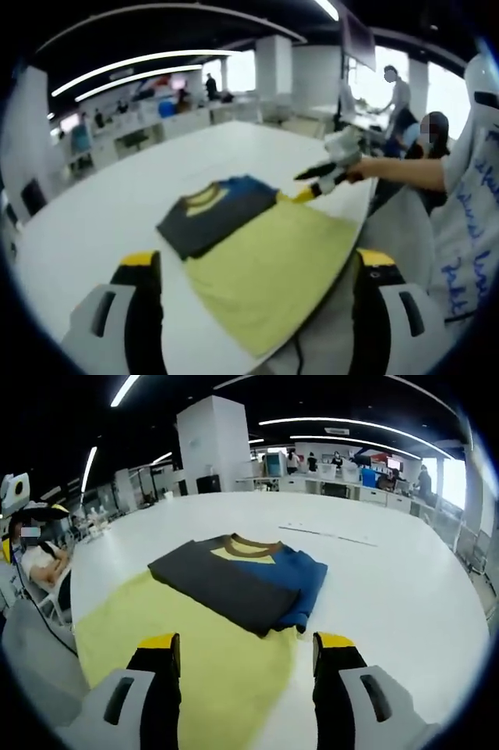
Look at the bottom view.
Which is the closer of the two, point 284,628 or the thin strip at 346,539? Point 284,628.
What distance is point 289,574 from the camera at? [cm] 27.0 cm.
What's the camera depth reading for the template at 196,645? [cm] 17.9 cm.
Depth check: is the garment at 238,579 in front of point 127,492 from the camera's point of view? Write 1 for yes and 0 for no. 1
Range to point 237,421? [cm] 240.3 cm.
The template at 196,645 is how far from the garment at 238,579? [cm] 13.2 cm.
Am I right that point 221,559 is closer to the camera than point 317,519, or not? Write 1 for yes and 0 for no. 1
